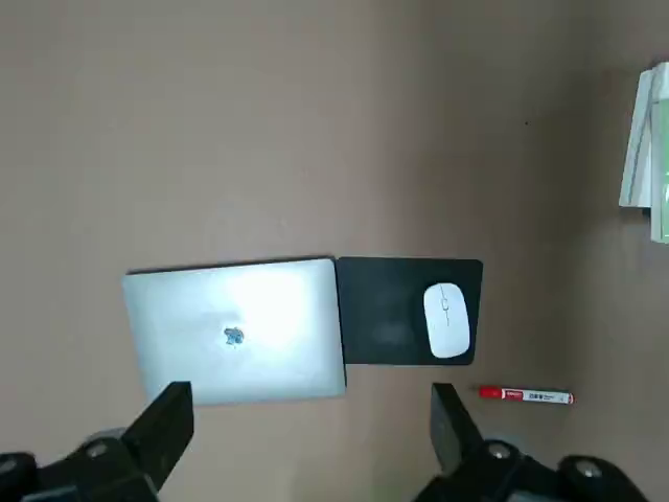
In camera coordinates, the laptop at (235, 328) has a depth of 592 mm.
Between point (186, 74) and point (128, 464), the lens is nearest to point (128, 464).
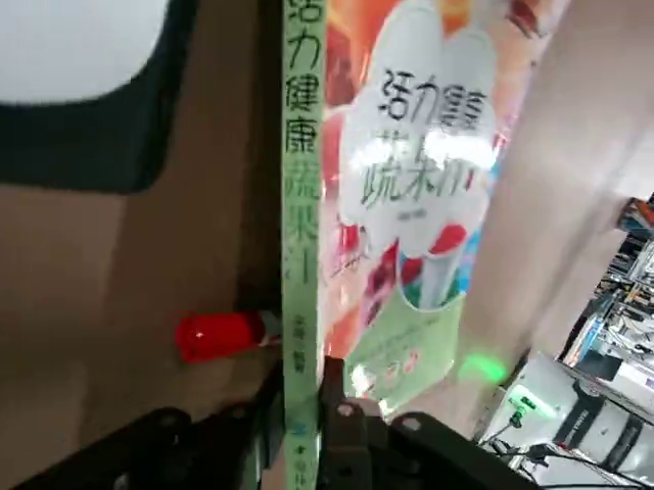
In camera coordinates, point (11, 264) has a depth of 100 mm.
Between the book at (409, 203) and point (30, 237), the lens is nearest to point (30, 237).
